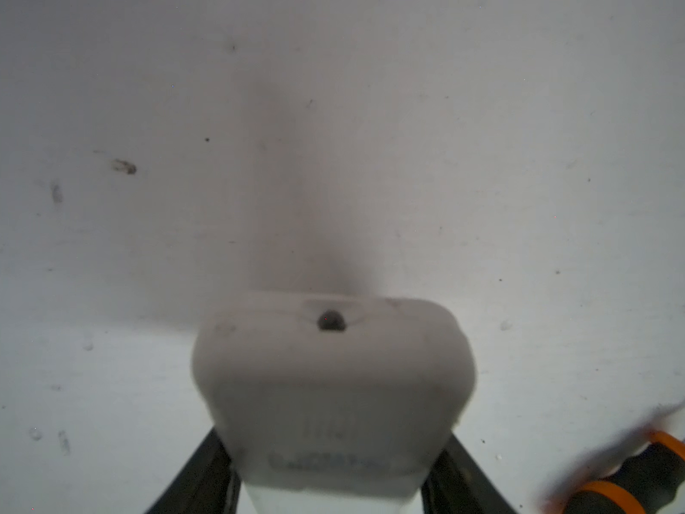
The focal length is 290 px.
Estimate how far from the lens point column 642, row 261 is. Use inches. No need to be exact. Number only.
5
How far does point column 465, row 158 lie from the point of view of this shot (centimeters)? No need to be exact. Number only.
11
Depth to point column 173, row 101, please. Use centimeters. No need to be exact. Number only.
9
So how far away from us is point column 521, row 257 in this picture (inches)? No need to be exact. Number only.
5
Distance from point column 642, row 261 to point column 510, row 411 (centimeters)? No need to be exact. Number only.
8
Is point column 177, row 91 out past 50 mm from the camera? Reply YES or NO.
YES
